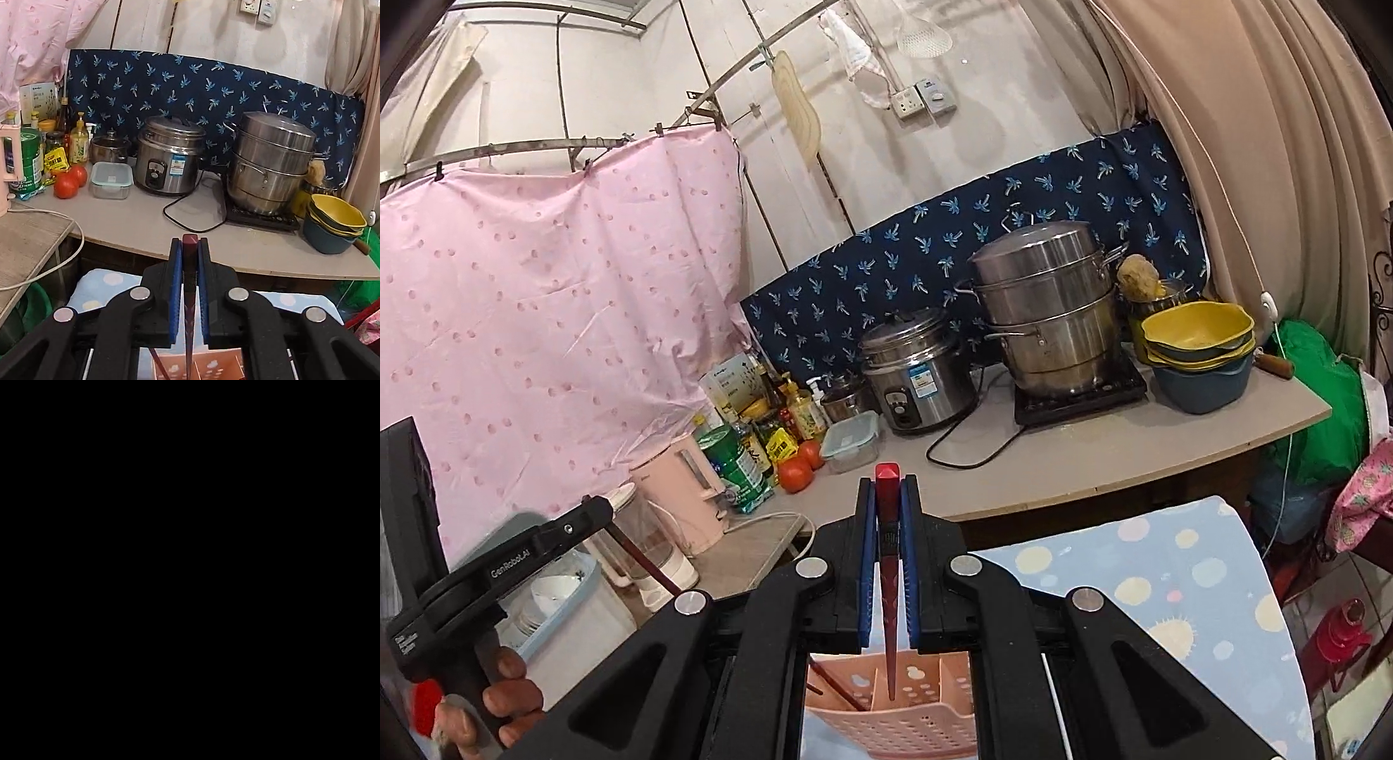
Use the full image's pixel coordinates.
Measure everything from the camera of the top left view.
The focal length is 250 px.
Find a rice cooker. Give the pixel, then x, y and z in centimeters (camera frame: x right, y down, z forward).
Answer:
(169, 160), at (-7.1, -10.1, 84.9)

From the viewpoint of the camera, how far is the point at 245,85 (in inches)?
39.13

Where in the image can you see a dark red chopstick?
[189, 306]

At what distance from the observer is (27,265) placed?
0.44 metres

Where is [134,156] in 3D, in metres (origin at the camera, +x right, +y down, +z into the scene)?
(-0.249, -0.148, 1.092)

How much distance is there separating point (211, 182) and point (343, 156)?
0.64 m

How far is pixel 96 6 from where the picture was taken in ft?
2.88

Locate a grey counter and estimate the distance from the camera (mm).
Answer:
[128, 217], 757 mm

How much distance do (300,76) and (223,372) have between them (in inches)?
48.93

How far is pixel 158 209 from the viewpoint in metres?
0.83

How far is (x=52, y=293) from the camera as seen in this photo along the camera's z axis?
70.0 centimetres

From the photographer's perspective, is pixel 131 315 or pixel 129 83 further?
pixel 129 83

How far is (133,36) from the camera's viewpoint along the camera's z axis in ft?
3.35

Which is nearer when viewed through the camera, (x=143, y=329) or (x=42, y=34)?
(x=143, y=329)

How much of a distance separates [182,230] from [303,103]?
2.601 feet

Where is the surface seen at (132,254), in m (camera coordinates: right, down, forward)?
(-0.166, 0.189, 0.699)

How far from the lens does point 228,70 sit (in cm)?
97.1

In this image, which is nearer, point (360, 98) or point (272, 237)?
point (272, 237)

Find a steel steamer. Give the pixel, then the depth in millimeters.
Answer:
(270, 164), 756 millimeters

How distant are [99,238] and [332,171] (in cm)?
100.6

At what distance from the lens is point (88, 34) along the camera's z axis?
1007mm
